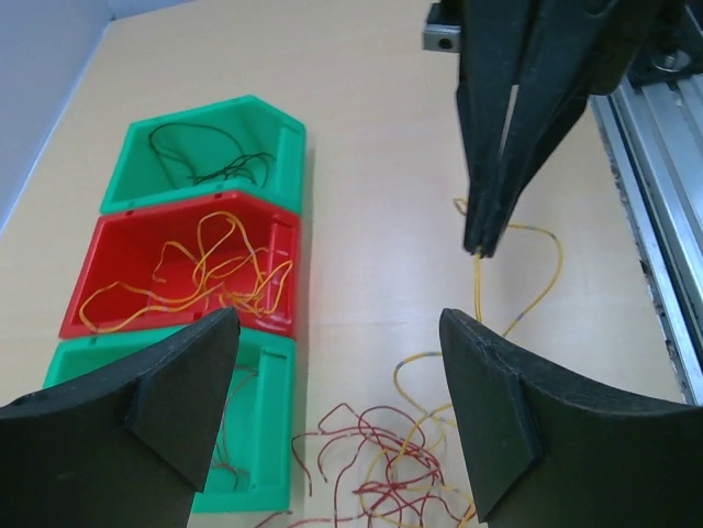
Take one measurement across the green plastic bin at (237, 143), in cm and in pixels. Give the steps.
Actual size ≈ 18.5 cm
Opposite edges: (120, 155), (304, 155)
Size in the image = 304 - 120 = 184 px
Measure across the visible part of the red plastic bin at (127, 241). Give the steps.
Actual size ≈ 18.4 cm
Opposite edges: (84, 265), (298, 265)
Size in the image = 298 - 84 = 214 px
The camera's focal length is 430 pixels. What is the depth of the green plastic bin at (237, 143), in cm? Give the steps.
Distance = focal length * actual size / size in the image = 430 * 18.5 / 184 = 43.2 cm
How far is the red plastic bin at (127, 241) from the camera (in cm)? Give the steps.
Distance = focal length * actual size / size in the image = 430 * 18.4 / 214 = 37.0 cm
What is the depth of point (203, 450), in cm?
11.8
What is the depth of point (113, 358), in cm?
33.7
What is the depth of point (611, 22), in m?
0.137
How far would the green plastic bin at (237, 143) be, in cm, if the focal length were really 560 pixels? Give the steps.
Distance = focal length * actual size / size in the image = 560 * 18.5 / 184 = 56.3 cm
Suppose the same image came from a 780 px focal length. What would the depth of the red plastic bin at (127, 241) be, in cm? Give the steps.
Distance = focal length * actual size / size in the image = 780 * 18.4 / 214 = 67.1 cm
